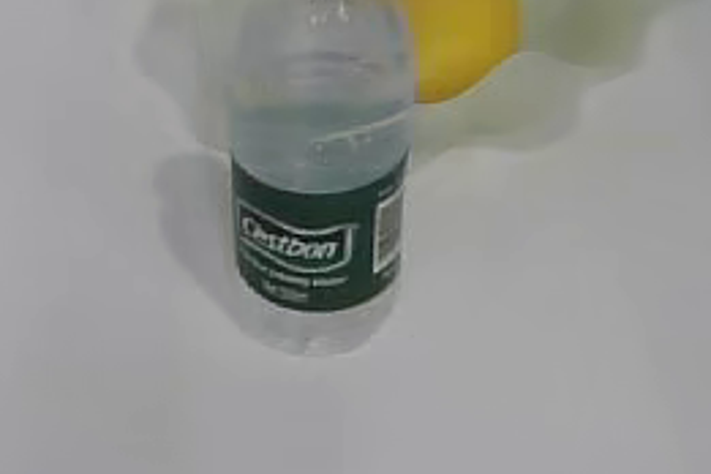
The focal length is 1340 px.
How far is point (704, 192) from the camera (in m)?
0.52
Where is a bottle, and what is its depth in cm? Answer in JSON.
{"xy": [320, 107], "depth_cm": 40.2}
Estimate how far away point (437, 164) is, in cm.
54.3
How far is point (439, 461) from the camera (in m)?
0.44
